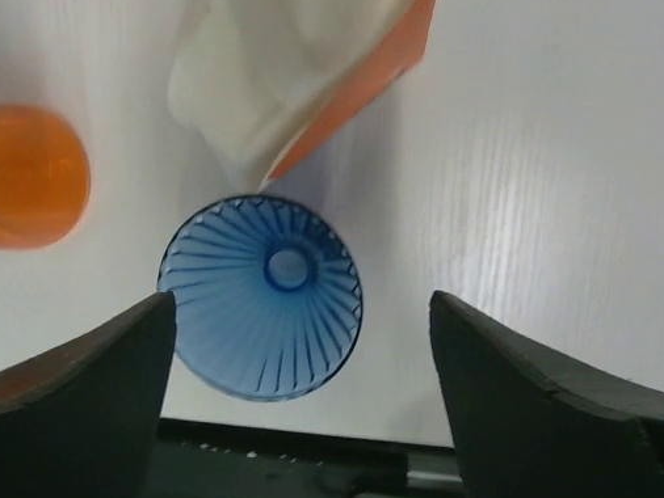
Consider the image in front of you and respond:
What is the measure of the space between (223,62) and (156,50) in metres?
0.123

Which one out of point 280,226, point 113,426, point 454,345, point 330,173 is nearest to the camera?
point 113,426

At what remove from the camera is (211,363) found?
0.785 feet

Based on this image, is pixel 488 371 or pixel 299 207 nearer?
pixel 488 371

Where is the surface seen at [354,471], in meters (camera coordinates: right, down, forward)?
(0.014, 0.139, 0.321)

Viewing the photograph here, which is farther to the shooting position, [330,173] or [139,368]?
[330,173]

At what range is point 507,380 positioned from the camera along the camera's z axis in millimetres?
91

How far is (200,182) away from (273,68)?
13.9 centimetres

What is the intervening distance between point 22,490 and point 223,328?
187 millimetres

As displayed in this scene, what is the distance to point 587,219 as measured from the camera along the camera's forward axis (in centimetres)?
28.2

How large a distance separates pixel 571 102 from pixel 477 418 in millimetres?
221

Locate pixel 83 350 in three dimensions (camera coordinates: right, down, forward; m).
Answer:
(-0.049, 0.020, 0.097)

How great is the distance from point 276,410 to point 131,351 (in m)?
0.230

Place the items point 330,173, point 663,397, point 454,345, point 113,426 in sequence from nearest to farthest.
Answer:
point 663,397 → point 113,426 → point 454,345 → point 330,173

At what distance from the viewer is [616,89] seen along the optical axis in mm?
270

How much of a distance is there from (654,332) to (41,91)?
1.258ft

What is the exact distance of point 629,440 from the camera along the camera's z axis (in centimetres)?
5.8

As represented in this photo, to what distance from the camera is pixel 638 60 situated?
26.6 cm

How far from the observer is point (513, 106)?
10.87 inches

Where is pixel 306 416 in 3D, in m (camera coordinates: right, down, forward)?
(-0.016, 0.105, 0.322)

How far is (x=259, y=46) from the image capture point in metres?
0.178

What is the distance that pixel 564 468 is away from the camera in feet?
0.236

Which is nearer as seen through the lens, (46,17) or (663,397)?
(663,397)
